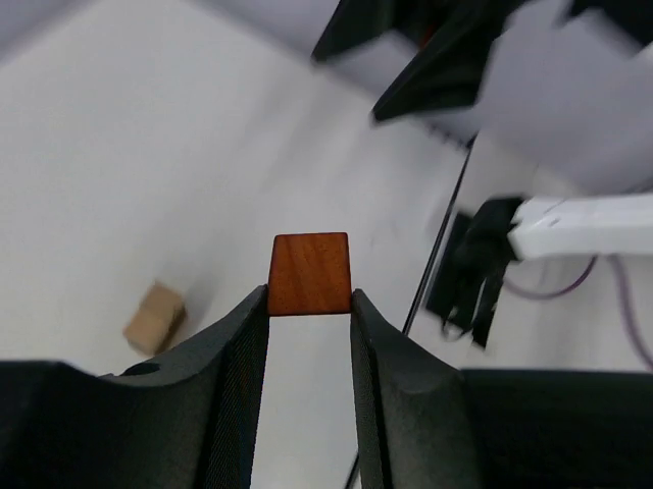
What's the minimum gripper opening that fits around the reddish-brown wooden block at (309, 282)? Answer: 1.1 inches
